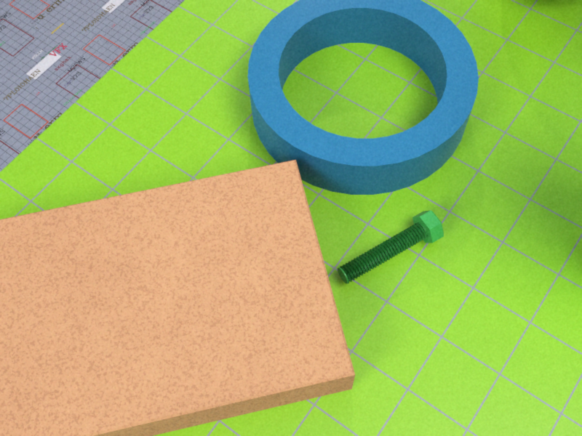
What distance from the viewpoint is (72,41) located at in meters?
1.165

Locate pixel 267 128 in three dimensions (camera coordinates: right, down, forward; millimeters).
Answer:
(-10, -39, 300)

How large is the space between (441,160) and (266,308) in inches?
4.27

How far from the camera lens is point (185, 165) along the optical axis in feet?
1.037

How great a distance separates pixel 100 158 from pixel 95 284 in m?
0.077

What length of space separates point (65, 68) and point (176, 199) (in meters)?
0.946

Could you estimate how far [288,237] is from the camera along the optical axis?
27.3cm

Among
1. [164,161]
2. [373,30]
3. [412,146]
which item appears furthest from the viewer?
[373,30]

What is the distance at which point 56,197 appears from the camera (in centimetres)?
30.9

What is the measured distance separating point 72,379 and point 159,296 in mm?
43

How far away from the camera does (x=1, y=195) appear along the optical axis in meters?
0.311

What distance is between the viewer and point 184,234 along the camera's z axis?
274 mm

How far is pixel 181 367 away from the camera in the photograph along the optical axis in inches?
9.79

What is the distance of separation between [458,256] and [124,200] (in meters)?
0.142

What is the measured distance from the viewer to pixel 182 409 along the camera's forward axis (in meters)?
0.242

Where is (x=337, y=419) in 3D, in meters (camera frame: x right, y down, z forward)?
(0.018, 0.077, 0.260)

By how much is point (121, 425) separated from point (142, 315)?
41 mm

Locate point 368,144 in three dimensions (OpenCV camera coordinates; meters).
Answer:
(0.033, -0.031, 0.291)

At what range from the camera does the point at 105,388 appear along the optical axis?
24.6 cm

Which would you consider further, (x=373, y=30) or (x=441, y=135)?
(x=373, y=30)

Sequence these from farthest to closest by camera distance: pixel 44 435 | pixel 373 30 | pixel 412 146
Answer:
pixel 373 30, pixel 412 146, pixel 44 435

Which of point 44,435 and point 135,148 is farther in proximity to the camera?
point 135,148
